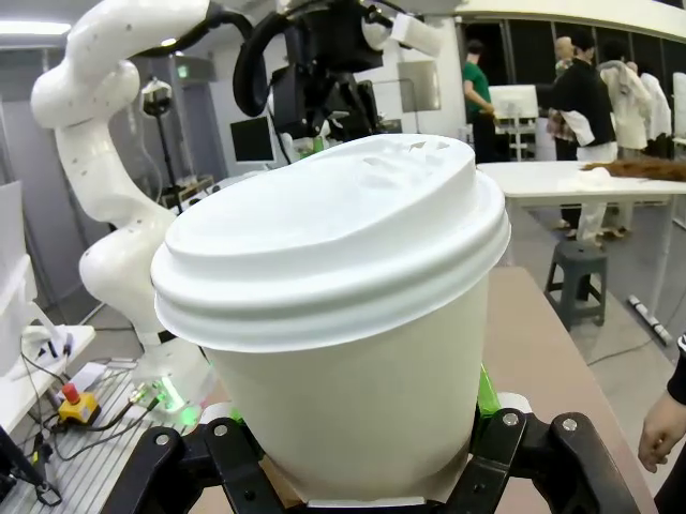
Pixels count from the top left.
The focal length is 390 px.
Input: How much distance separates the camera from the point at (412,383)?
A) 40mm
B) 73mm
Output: B
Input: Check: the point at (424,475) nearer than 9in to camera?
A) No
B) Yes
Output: B
